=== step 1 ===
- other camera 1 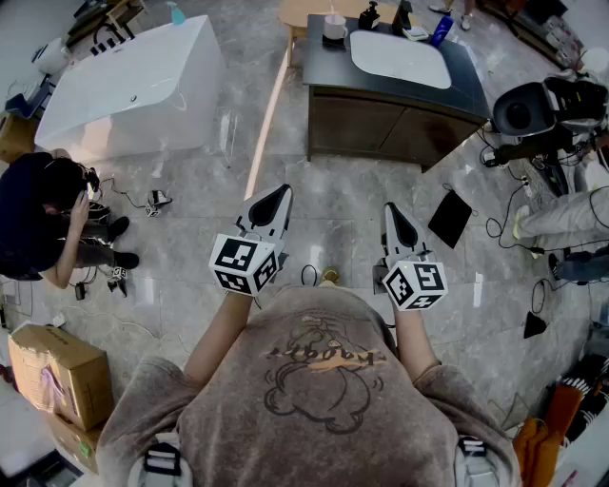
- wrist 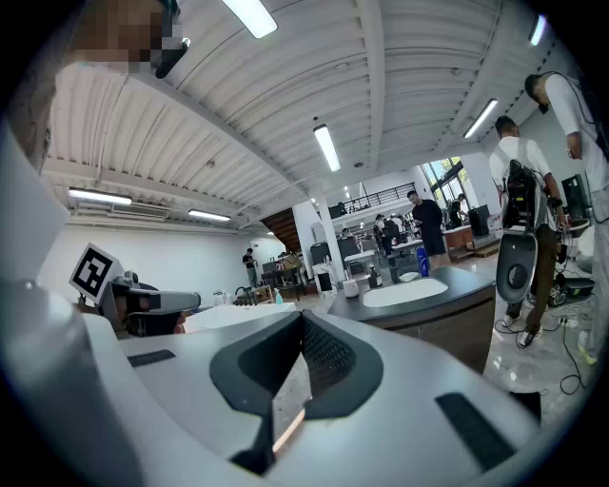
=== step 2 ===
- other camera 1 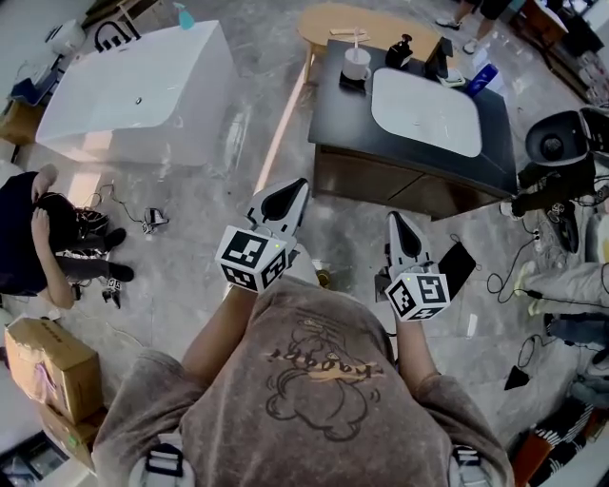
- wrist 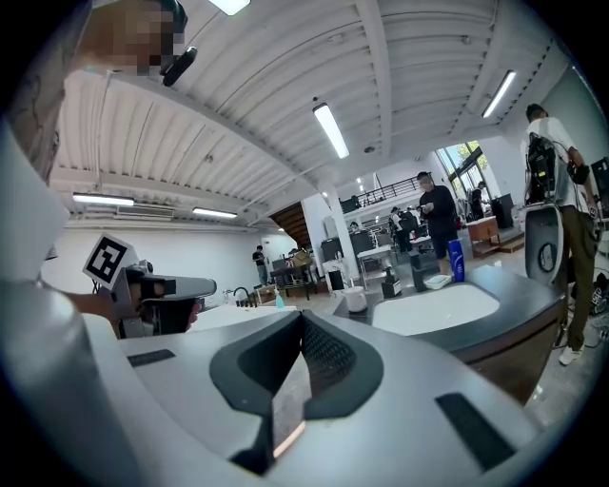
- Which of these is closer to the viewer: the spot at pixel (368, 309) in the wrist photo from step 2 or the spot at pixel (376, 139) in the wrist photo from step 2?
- the spot at pixel (368, 309) in the wrist photo from step 2
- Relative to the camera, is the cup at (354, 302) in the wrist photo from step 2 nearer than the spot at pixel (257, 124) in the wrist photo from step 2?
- yes
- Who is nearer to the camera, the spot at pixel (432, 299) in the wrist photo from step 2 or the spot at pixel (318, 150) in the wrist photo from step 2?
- the spot at pixel (432, 299) in the wrist photo from step 2
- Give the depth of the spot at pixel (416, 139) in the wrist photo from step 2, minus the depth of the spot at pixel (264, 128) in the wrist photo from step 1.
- 2.2 feet
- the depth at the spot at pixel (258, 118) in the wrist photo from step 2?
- roughly 4.9 feet
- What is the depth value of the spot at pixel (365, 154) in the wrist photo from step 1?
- roughly 9.1 feet
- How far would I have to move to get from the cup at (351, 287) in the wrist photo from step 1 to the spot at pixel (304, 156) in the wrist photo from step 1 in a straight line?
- roughly 8.4 feet
